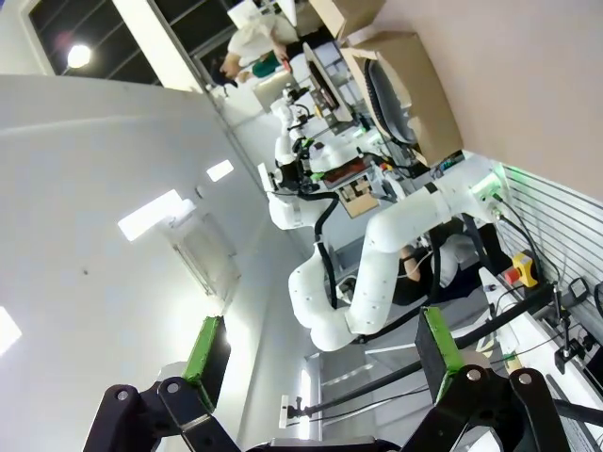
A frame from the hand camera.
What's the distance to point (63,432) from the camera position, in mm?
Somewhere near 1094 mm.

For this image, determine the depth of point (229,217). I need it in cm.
It's 406.7 cm away.

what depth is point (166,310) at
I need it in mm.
Approximately 2252 mm.

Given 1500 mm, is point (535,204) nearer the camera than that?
Yes

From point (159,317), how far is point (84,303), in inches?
About 24.3 in, straight-line.

